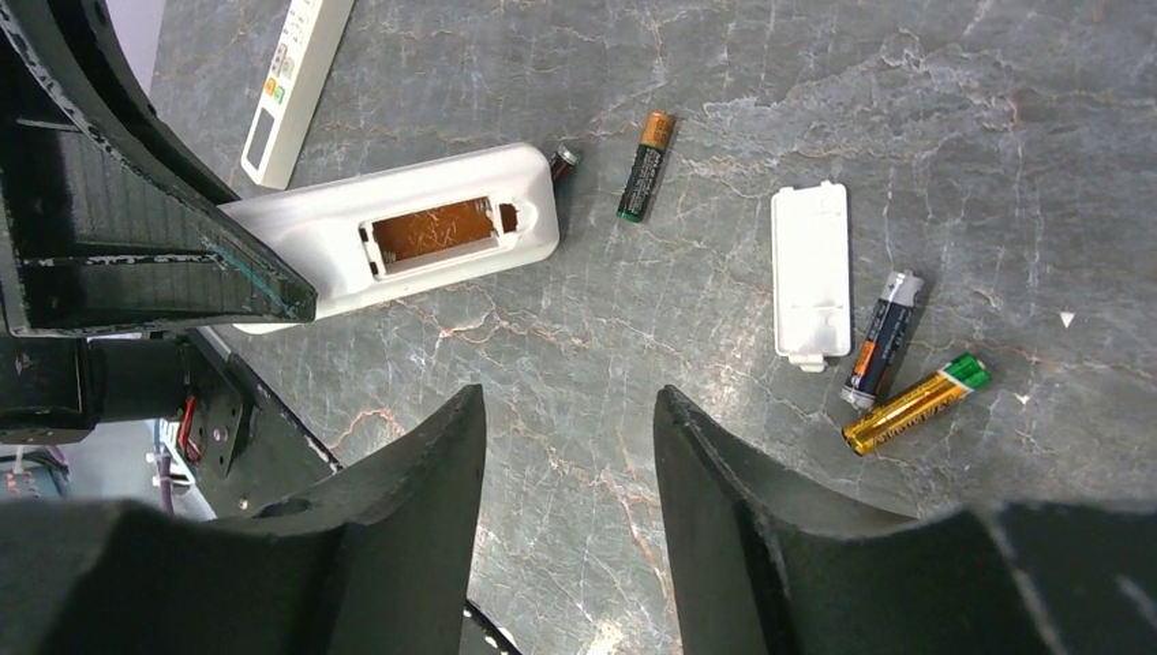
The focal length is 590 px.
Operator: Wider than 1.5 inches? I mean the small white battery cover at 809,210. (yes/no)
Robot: No
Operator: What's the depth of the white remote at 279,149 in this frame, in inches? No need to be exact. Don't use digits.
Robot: Fifteen inches
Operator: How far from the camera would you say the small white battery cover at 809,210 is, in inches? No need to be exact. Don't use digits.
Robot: Eight inches
